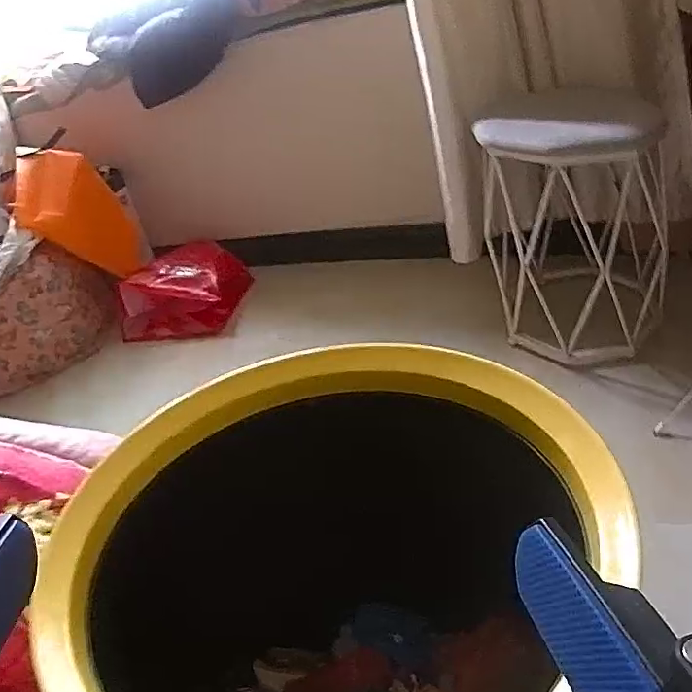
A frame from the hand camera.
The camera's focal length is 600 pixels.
If someone dragged the trash bin at (78,645) to the red bag at (185,291), would that drag bring the object closer to the camera or farther from it?
Answer: farther
Please say whether the red bag at (185,291) is too wide for gripper fingers that open to 0.19 meters. Reply YES or NO.
Answer: YES
Relative to the photo, should the trash bin at (78,645) be pushed down or up so it arrives at the red bag at (185,291)?
Answer: up
